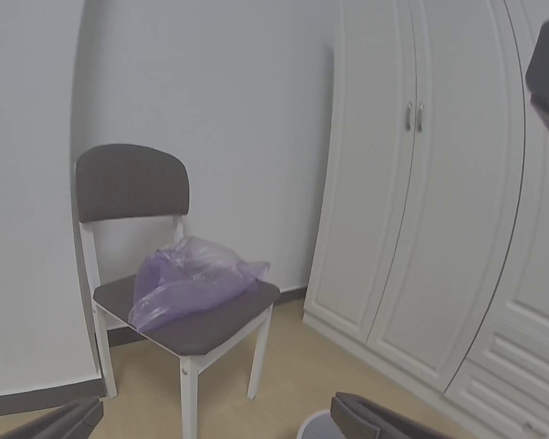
The camera sees the spot at (157, 140) at a depth of 879mm.
Out of the spot at (171, 312) and the spot at (167, 90), the one further from the camera is the spot at (167, 90).
Measured from the camera, the spot at (346, 305) is 1144mm away.
